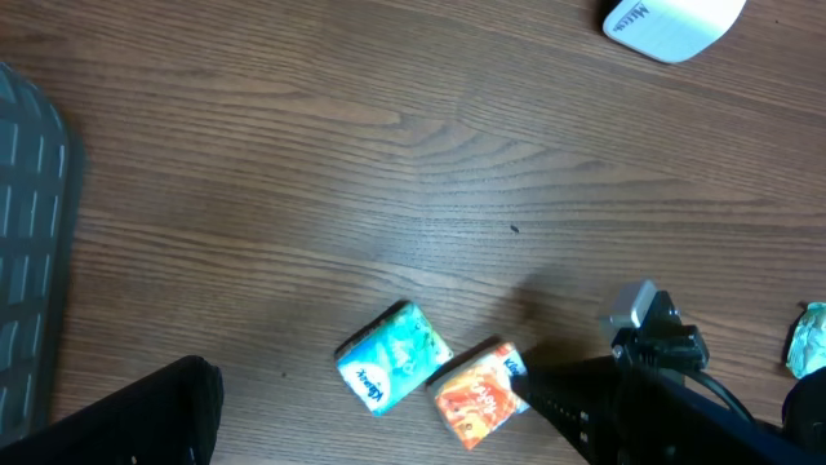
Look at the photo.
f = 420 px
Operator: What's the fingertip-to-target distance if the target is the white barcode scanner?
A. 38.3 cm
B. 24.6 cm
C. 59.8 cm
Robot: A
